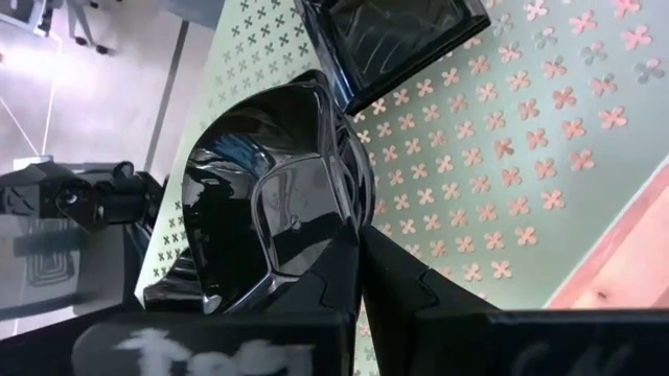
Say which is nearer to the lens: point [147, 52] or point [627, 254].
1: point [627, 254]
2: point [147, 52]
1
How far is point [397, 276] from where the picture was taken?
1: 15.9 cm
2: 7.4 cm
2
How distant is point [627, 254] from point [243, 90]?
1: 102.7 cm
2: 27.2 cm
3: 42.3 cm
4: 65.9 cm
2
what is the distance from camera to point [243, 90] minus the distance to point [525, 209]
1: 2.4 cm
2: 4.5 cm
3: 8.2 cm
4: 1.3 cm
3
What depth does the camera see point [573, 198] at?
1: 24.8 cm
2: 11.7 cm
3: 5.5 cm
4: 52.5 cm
2
